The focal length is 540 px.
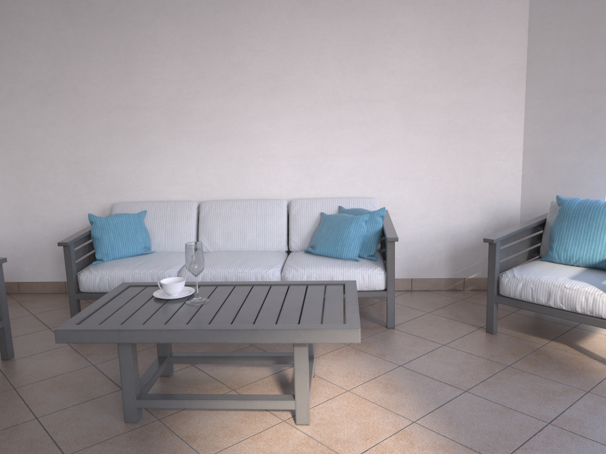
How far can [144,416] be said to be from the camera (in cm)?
244

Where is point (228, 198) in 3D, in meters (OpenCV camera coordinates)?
(-0.57, -0.22, 4.18)

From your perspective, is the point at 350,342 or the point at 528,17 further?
the point at 528,17

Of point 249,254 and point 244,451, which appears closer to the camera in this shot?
point 244,451

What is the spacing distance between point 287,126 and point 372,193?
2.67ft

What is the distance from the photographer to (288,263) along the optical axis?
3543 mm

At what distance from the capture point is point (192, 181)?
4.17 meters

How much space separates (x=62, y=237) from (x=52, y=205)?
0.27 m

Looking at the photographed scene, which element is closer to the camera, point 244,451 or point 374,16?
point 244,451

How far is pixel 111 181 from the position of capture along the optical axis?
13.8 feet

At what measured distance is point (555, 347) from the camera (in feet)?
10.0

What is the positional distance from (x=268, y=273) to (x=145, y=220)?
115 centimetres

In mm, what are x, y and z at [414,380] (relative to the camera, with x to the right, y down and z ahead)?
(558, 775, 2701)

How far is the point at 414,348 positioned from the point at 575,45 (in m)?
2.29

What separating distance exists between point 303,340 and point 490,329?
161 cm

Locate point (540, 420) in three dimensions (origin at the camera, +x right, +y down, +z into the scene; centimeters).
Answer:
(102, 83, 230)

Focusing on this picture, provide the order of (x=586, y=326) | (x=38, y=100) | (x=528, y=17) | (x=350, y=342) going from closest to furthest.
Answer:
(x=350, y=342), (x=586, y=326), (x=528, y=17), (x=38, y=100)

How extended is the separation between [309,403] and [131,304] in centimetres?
95

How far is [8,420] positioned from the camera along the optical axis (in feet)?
8.00

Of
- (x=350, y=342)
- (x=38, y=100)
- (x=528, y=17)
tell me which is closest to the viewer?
(x=350, y=342)

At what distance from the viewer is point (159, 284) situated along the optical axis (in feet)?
8.86

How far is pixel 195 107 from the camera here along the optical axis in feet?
13.4

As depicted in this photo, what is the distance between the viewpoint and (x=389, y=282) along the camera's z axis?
3.37 meters
